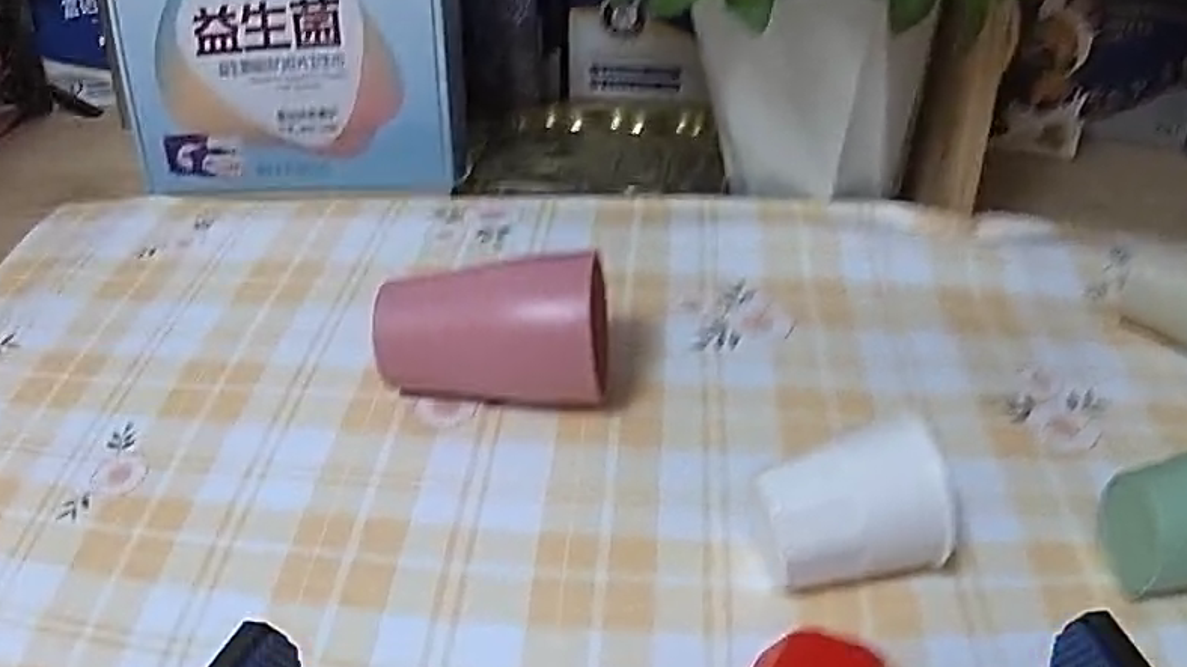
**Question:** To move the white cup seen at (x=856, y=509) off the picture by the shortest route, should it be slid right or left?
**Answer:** right

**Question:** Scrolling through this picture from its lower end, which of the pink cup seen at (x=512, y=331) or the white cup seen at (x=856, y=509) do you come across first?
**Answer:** the white cup

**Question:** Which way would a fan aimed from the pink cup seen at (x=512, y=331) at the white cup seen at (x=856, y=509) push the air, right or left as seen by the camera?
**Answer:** right

